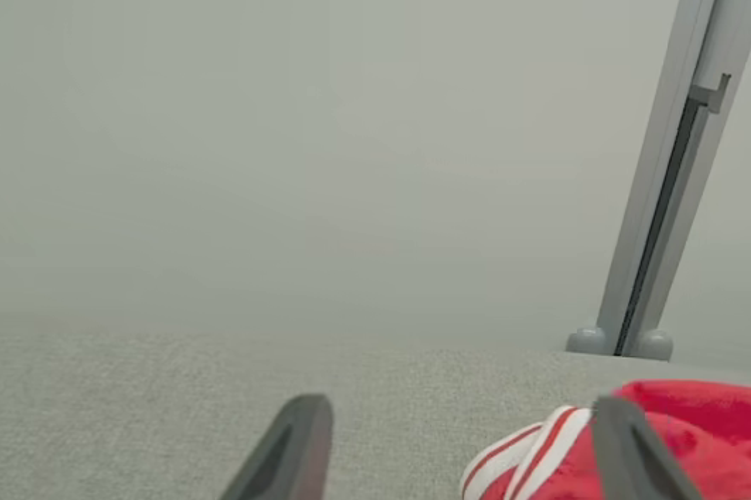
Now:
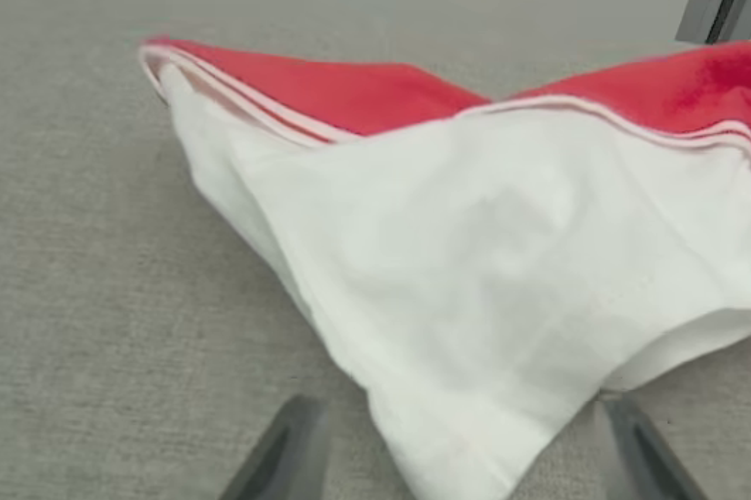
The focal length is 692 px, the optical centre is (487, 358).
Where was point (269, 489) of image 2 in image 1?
on the gripper
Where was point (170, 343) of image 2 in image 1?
out of view
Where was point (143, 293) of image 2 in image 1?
out of view
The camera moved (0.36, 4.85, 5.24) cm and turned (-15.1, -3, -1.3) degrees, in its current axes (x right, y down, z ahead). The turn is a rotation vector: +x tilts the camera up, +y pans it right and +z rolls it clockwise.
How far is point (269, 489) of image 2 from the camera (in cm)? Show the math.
Same point in image 1: it moves with the camera, so can't triangulate
Depth by eye ≈ 8.1 cm
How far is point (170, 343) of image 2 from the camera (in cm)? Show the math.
Same point in image 1: out of view, so can't triangulate
Depth by eye ≈ 15.6 cm
